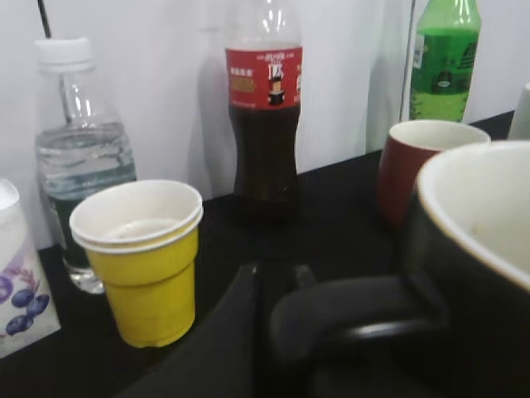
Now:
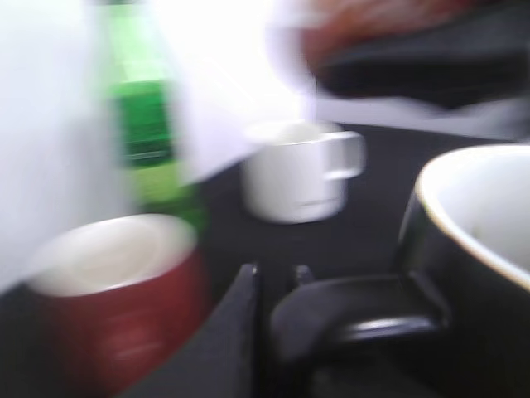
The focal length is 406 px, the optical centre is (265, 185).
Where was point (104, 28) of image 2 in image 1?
out of view
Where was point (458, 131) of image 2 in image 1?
out of view
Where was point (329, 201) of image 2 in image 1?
out of view
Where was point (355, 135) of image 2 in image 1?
out of view
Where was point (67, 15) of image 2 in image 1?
out of view
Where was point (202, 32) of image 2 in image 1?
out of view
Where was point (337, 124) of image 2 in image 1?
out of view
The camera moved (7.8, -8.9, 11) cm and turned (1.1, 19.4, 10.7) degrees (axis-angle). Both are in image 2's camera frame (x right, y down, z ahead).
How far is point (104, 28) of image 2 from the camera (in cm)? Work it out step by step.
Same point in image 1: out of view, so can't triangulate
Depth ≈ 37.2 cm
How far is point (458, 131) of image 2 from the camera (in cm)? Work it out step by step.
Same point in image 1: out of view, so can't triangulate
Depth ≈ 68.2 cm
